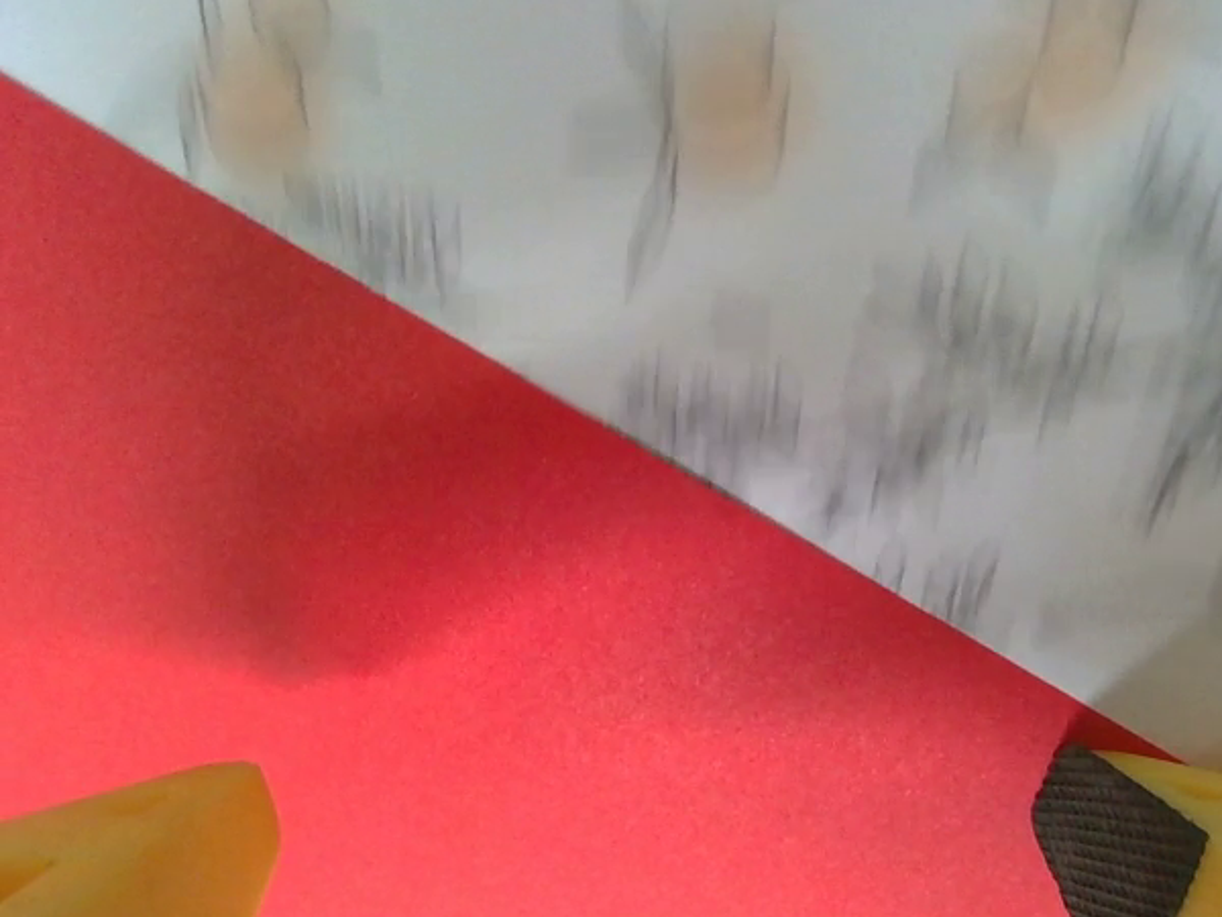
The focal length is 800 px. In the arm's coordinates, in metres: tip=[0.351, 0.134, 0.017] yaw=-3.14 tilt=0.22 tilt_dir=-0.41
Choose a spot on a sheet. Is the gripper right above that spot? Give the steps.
Sheet: pixel (510, 754)
Where the gripper would land: (675, 765)
Gap right in the image ≈ -0.021 m
Gap up in the image ≈ 0.000 m
Image right, in the arm's axes = (cos(yaw), sin(yaw)) = (cos(-3.14), sin(-3.14)) = (-1.000, -0.002)
Image up, in the arm's axes = (-sin(yaw), cos(yaw)) = (0.002, -1.000)
Move = gap right × image right + gap up × image up = -0.021 × (-1.000, -0.002) + 0.000 × (0.002, -1.000) = (0.021, 0.000) m
New position = tip + move = (0.351, 0.134) + (0.021, 0.000) = (0.372, 0.134) m
Distance to move = √(0.021² + 0.000²) = 0.021 m
Lined up (within 0.02 m)? 0.021 ≥ 0.02, so no
